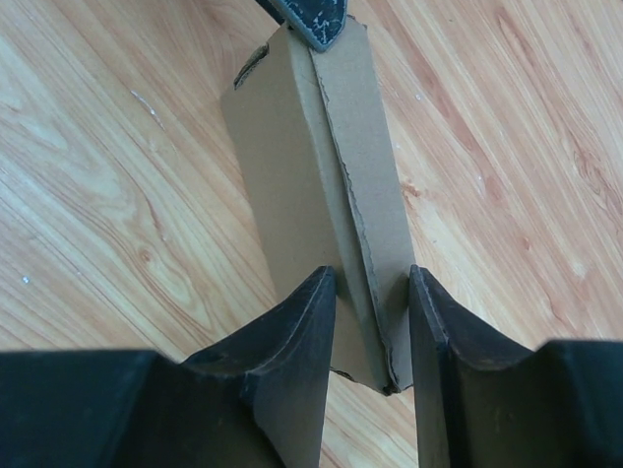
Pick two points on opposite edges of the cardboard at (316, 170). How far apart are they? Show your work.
True size ~ 12.3 cm
Endpoints: (285, 27), (363, 383)
Size in pixels = sqrt((363 - 285)**2 + (383 - 27)**2) = 364 px
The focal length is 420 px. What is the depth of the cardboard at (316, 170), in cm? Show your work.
Distance from the camera = focal length * true size / size in pixels = 420 * 12.3 / 364 = 14.2 cm
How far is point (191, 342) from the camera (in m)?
0.189
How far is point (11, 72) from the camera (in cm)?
16.1
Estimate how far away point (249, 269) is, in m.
0.204
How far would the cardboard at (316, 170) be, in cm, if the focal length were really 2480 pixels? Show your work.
Distance from the camera = focal length * true size / size in pixels = 2480 * 12.3 / 364 = 83.8 cm
